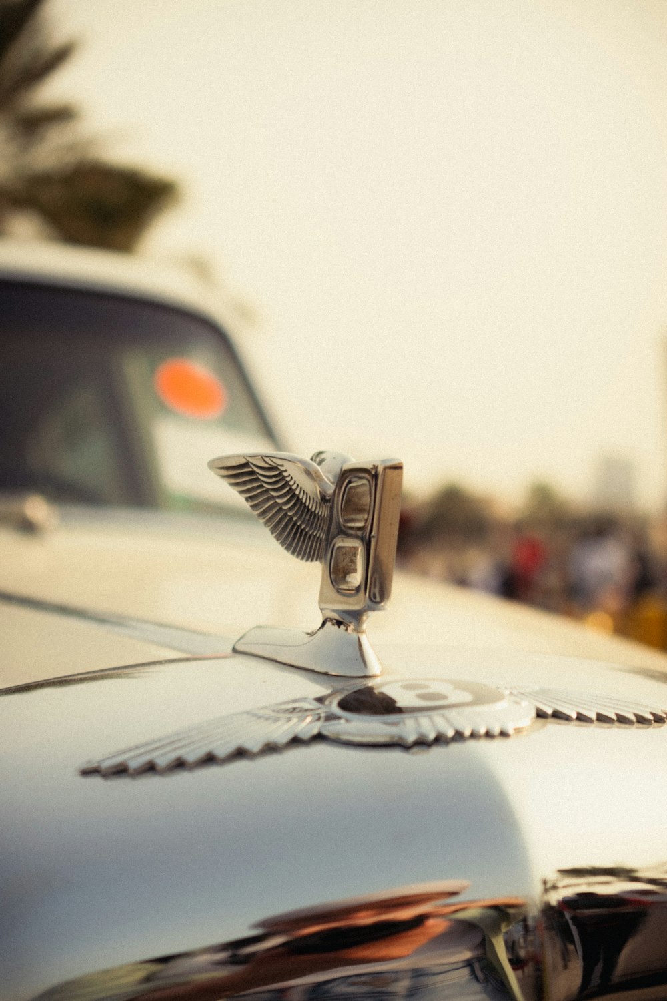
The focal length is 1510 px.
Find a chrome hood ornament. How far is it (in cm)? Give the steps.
Position in the image: (330, 538)
Opposite edges: (312, 458), (346, 676)
Size in the image = √((346 − 312)² + (676 − 458)²) = 221 px
Physical size ≈ 9.5 cm
Depth = focal length × physical size ÷ size in the image = 1510 × 9.5 ÷ 221 = 64.9 cm
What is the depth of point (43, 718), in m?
0.614
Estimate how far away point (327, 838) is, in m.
0.575
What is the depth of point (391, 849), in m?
0.576
